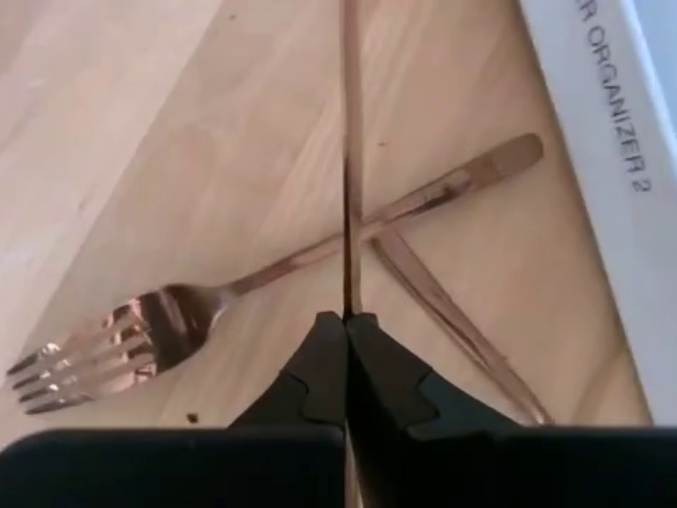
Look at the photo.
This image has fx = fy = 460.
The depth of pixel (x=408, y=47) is 171 mm.
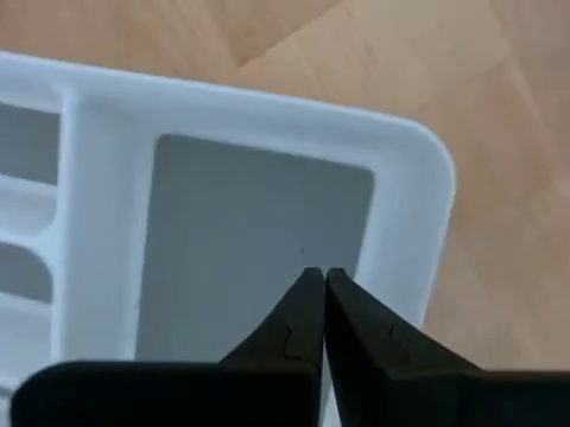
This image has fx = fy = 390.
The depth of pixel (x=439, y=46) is 147 mm.
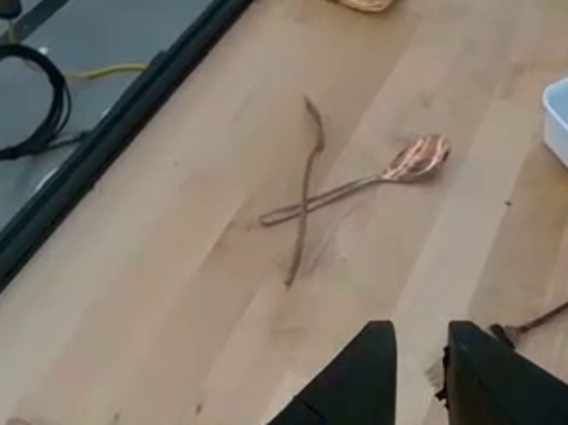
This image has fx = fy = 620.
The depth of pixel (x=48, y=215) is 478 mm.
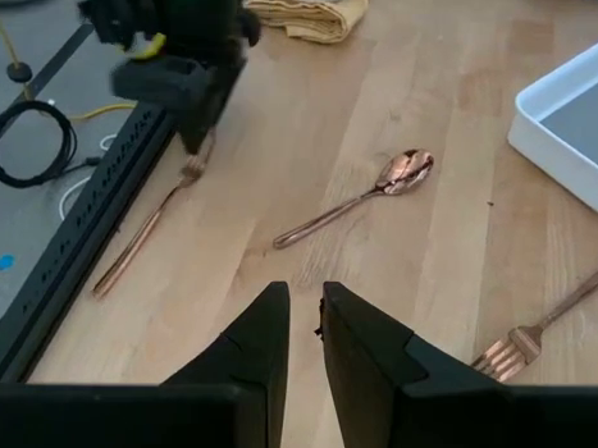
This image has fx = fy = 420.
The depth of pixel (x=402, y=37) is 483 mm.
